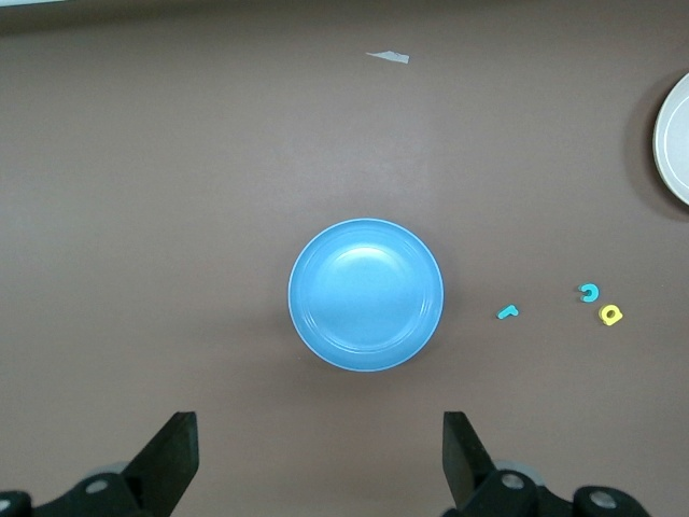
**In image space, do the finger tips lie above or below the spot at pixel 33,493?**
above

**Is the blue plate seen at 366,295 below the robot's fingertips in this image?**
no

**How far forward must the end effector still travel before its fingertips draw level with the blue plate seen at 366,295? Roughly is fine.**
383 mm

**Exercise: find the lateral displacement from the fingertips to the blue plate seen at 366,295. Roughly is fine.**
34 mm to the right

